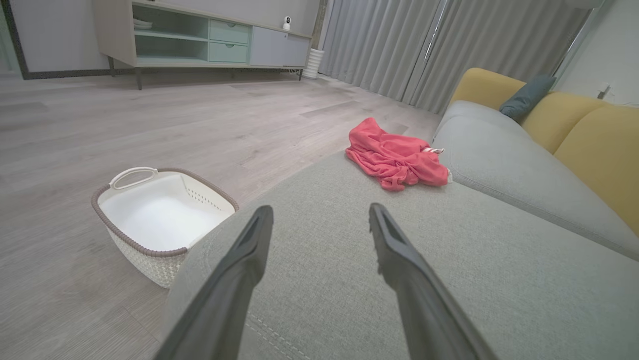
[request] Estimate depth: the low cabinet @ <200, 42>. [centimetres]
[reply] 181.3 cm
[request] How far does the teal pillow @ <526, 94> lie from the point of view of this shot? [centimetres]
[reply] 201.3 cm
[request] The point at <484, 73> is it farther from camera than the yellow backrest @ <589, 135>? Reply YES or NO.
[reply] YES
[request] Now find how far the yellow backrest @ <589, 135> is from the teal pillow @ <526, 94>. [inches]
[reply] 45.5 in
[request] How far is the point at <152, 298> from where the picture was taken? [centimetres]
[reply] 54.2 cm
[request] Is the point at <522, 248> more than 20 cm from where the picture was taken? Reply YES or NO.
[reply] YES
